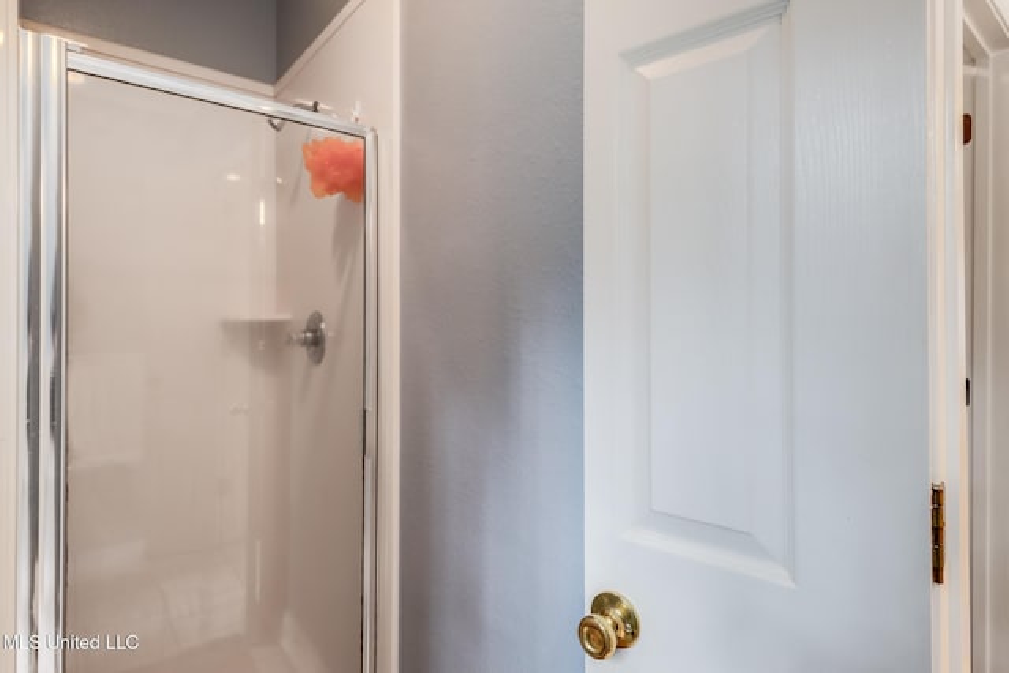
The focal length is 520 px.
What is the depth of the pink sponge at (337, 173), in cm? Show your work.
Opposite edges: (333, 136), (333, 196)
True span ≈ 15.2 cm
Apparent span = 196 - 136 = 60 px
Distance from the camera = focal length * true span / apparent span = 520 * 15.2 / 60 = 131.7 cm
